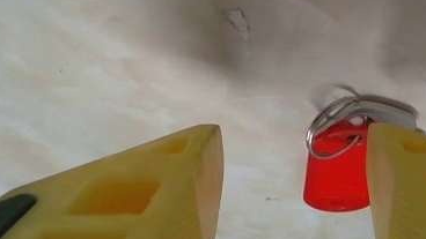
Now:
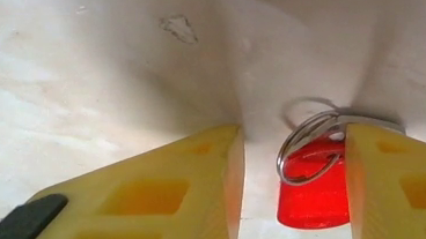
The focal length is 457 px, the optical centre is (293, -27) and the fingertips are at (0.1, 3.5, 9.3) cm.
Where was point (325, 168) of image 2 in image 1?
[345, 148]
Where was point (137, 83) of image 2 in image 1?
[198, 64]
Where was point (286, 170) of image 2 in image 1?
[312, 150]
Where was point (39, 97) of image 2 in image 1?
[121, 72]
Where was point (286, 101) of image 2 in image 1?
[315, 85]
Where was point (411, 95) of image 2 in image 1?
[420, 86]
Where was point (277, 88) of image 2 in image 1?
[308, 73]
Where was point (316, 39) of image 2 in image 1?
[342, 33]
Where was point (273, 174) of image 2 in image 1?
[301, 155]
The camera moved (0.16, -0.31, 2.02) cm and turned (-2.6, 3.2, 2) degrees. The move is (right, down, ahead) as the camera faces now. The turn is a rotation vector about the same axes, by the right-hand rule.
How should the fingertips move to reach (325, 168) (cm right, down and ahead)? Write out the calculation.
Match in image 1: (345, 148)
Lens distortion: small
Without the rotation = (345, 148) rotated by (2.6, -3.2, -2) degrees = (324, 122)
Parallax in y = 122 - 168 = -46 px
Pixels from centre = 122 - (-27) = 149 px
Depth = (focal length * move down - pixels from centre * move ahead) / parallax = (457 * (-0.31) - 149 * 2.02) / (-46) = (-141.67 - 300.98) / (-46) = -442.65 / (-46) = 9.6 cm
Right of the camera = (x - centre x) * depth / focal length = (325 - 293) * 9.6 / 457 = 0.7 cm
Down from the camera = (y - centre y) * depth / focal length = (168 - (-27)) * 9.6 / 457 = 4.1 cm
Offset = (right, down, depth) - fingertips = (0.7, 4.1, 9.6) - (0.1, 3.5, 9.3) = (0.6, 0.6, 0.3) cm
Would the fingertips close on that exact spot? yes
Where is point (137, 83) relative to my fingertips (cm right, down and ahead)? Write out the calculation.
Match in image 1: (198, 64)
Lens distortion: small
Without the rotation = (198, 64) rotated by (2.6, -3.2, -2) degrees = (175, 47)
Parallax in x = 175 - 137 = 38 px
Pixels from centre = 175 - 293 = -118 px
Depth = (focal length * move right - pixels from centre * move ahead) / parallax = (457 * 0.16 - (-118) * 2.02) / 38 = (73.12 - (-238.36)) / 38 = 311.48 / 38 = 8.2 cm
Right of the camera = (x - centre x) * depth / focal length = (137 - 293) * 8.2 / 457 = -2.8 cm
Down from the camera = (y - centre y) * depth / focal length = (83 - (-27)) * 8.2 / 457 = 2.0 cm
Offset = (right, down, depth) - fingertips = (-2.8, 2.0, 8.2) - (0.1, 3.5, 9.3) = (-2.9, -1.5, -1.1) cm
Would the fingertips close on that exact spot? no
